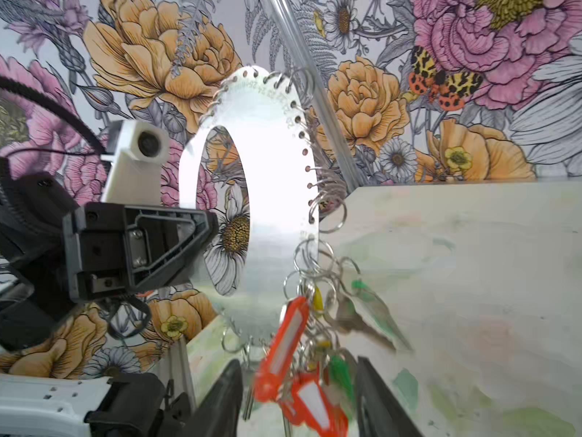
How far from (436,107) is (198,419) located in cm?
67.5

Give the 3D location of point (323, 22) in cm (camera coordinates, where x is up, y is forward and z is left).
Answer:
(48.0, 66.6, -8.7)

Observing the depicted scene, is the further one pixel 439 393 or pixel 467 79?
pixel 467 79

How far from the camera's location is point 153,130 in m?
0.231

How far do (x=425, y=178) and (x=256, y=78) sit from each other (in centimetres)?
64.8

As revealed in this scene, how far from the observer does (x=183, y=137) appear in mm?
647

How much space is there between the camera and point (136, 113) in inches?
23.40

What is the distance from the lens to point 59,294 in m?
0.251

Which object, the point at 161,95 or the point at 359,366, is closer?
the point at 359,366

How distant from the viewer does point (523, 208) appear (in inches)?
16.41

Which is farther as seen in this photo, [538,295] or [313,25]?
[313,25]

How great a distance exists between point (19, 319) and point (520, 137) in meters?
0.778

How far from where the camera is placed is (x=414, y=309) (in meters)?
0.371

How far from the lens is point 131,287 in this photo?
0.190 meters

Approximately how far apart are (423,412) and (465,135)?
0.528 metres

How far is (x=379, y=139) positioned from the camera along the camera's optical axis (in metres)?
0.739

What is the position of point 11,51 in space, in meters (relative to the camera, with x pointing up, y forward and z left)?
(0.298, 0.500, 0.531)

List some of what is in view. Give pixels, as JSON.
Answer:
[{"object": "red tags", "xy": [287, 341]}, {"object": "wire rings", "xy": [328, 215]}]
